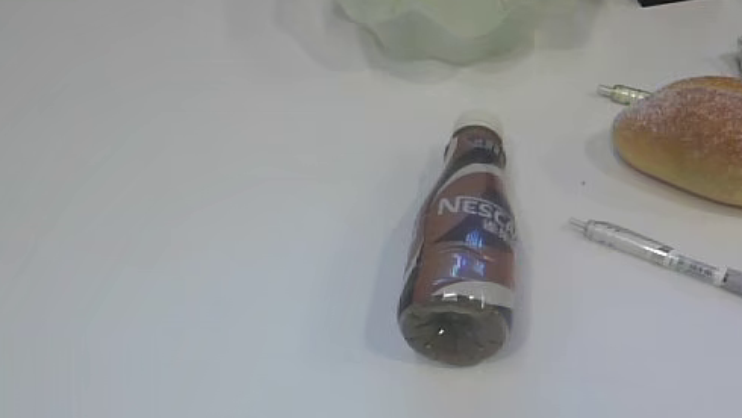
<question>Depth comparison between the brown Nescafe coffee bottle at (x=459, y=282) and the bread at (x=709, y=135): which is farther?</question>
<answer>bread</answer>
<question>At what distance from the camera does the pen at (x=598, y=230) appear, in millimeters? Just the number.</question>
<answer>440</answer>
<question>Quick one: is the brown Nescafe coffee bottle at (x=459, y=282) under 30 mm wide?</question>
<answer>no</answer>
